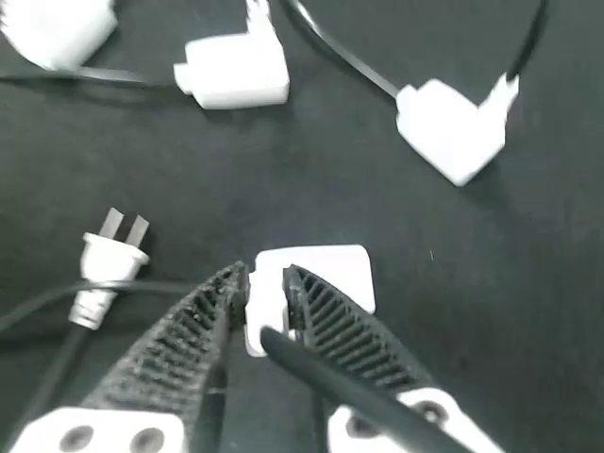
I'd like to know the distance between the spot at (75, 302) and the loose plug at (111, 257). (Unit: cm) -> 3 cm
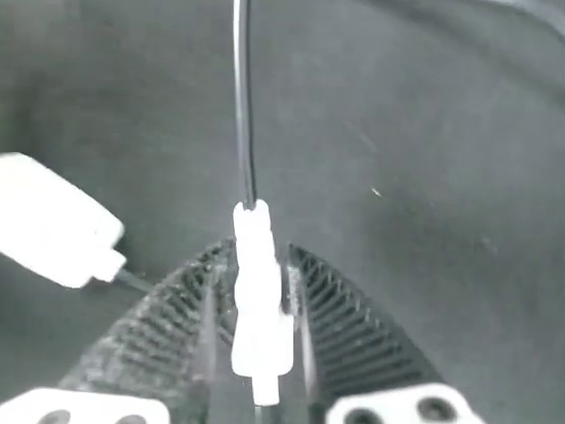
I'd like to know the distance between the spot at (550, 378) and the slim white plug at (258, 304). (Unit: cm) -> 15 cm
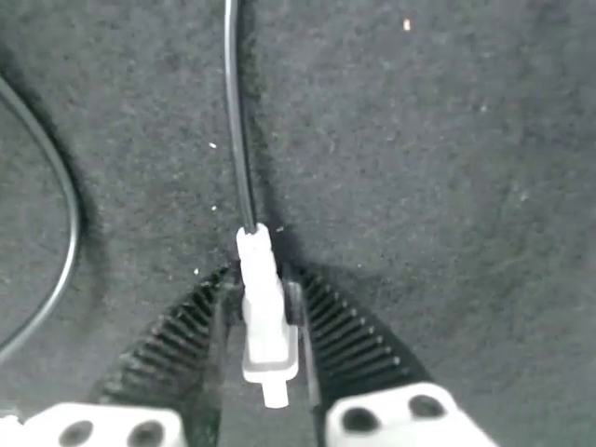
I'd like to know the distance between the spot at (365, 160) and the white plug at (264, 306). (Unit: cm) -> 5 cm
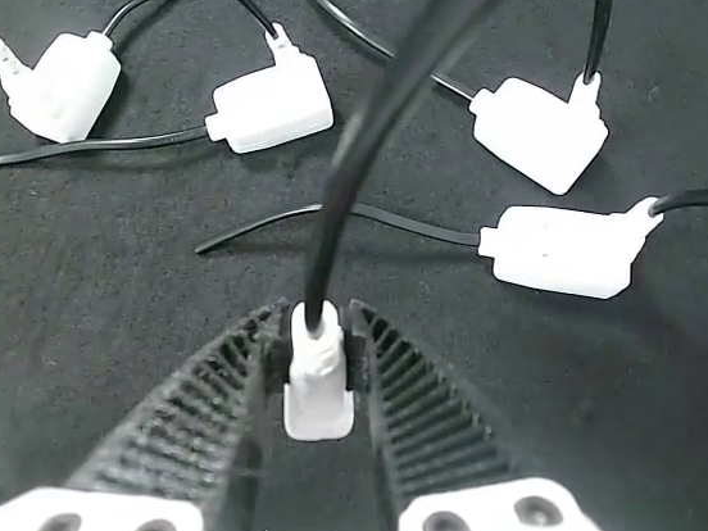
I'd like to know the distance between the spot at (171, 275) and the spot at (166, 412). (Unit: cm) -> 17 cm
